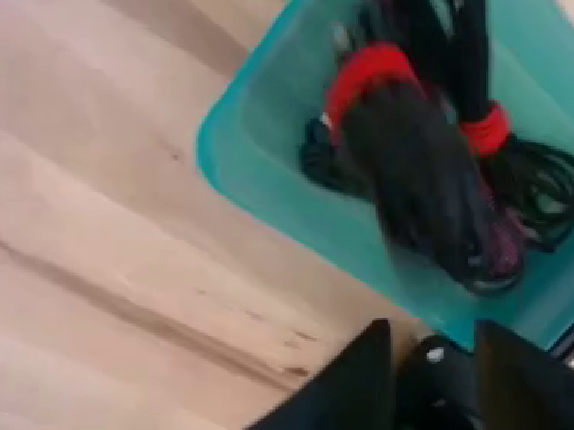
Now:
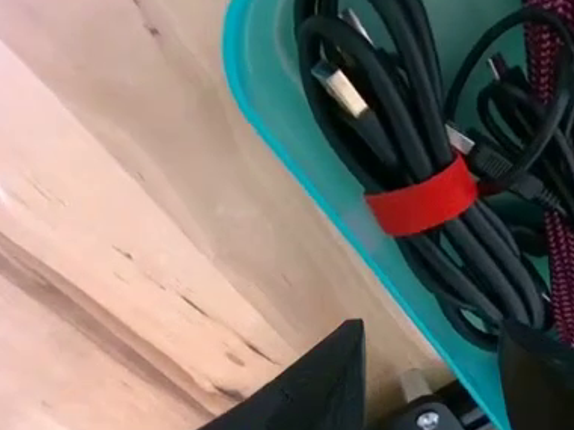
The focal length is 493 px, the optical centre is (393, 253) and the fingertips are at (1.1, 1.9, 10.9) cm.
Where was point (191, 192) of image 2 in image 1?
[228, 244]
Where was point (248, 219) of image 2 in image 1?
[268, 250]
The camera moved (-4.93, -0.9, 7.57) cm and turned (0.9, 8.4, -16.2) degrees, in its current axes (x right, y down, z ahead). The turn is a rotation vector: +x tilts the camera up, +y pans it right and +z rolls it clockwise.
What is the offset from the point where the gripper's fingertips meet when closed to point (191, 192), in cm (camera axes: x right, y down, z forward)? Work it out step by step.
Match in image 1: (228, 244)
Lens distortion: small
Corrected for the turn = (228, 244) rotated by (-0.9, -8.4, 16.2) degrees = (153, 192)
Shift in x = 153 − 191 = -38 px
Pixels from centre = 153 − 393 = -240 px
Depth = (focal length × move right − pixels from centre × move ahead) ÷ shift = (493 × (-4.93) − (-240) × 7.57) ÷ (-38) = (-2430.49 − (-1816.8)) ÷ (-38) = -613.69 ÷ (-38) = 16.1 cm
Right of the camera = (x − centre x) × depth ÷ focal length = (191 − 393) × 16.1 ÷ 493 = -6.6 cm
Down from the camera = (y − centre y) × depth ÷ focal length = (192 − 253) × 16.1 ÷ 493 = -2.0 cm
From the fingertips = (right, down, depth) − fingertips = (-6.6, -2.0, 16.1) − (1.1, 1.9, 10.9) = (-7.7, -3.9, 5.2) cm
If I closed now, would that point be between the fingertips? no
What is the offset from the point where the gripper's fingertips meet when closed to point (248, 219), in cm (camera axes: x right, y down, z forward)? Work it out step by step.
Match in image 1: (268, 250)
Lens distortion: small
Corrected for the turn = (268, 250) rotated by (-0.9, -8.4, 16.2) degrees = (194, 211)
Shift in x = 194 − 248 = -54 px
Pixels from centre = 194 − 393 = -199 px
Depth = (focal length × move right − pixels from centre × move ahead) ÷ shift = (493 × (-4.93) − (-199) × 7.57) ÷ (-54) = (-2430.49 − (-1506.43)) ÷ (-54) = -924.06 ÷ (-54) = 17.1 cm
Right of the camera = (x − centre x) × depth ÷ focal length = (248 − 393) × 17.1 ÷ 493 = -5.0 cm
Down from the camera = (y − centre y) × depth ÷ focal length = (219 − 253) × 17.1 ÷ 493 = -1.2 cm
From the fingertips = (right, down, depth) − fingertips = (-5.0, -1.2, 17.1) − (1.1, 1.9, 10.9) = (-6.1, -3.1, 6.2) cm
If I closed now, would that point be between the fingertips? no
